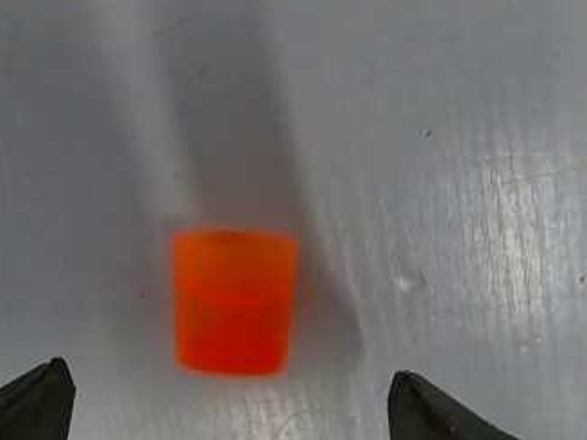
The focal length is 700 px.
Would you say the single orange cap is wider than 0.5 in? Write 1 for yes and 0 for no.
1
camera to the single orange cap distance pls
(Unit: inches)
6.0 in
